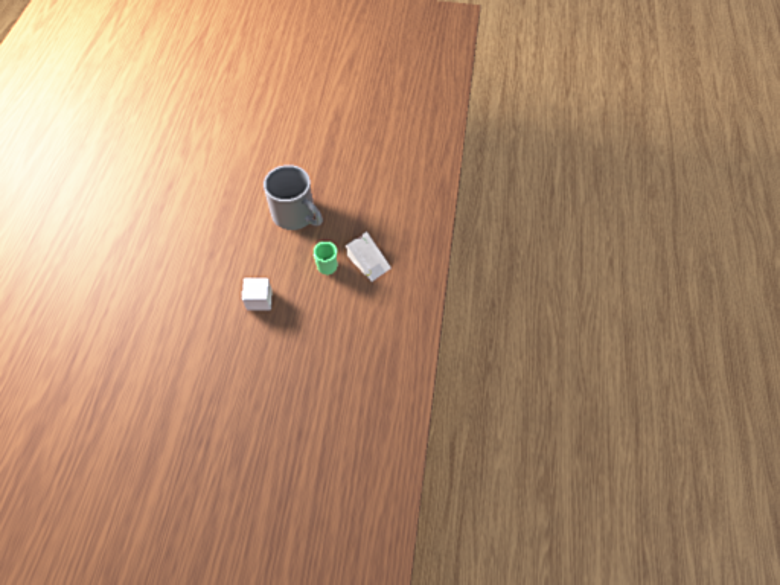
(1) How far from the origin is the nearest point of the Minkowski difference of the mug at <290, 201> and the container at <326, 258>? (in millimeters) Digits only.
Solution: 42
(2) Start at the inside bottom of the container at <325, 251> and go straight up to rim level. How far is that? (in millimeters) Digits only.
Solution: 43
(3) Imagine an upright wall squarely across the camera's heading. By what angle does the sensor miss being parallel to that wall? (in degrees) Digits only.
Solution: 61
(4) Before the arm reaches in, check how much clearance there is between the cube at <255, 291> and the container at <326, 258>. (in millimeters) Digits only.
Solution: 80
